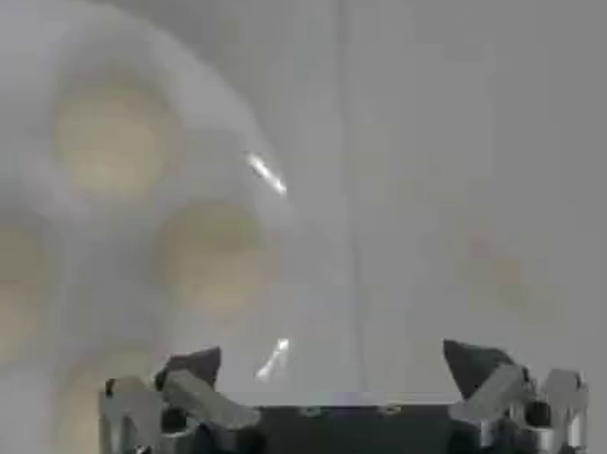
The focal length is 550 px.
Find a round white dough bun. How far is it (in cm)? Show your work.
Location: (118, 126)
Edge pixels: (56, 141), (178, 141)
Size in pixels = 178 − 56 = 122 px
True size ≈ 8.0 cm
Depth = focal length × true size ÷ size in pixels = 550 × 8.0 ÷ 122 = 36.1 cm
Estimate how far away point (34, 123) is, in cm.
31.7
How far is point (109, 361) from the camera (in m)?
0.333
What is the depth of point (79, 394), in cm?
31.7
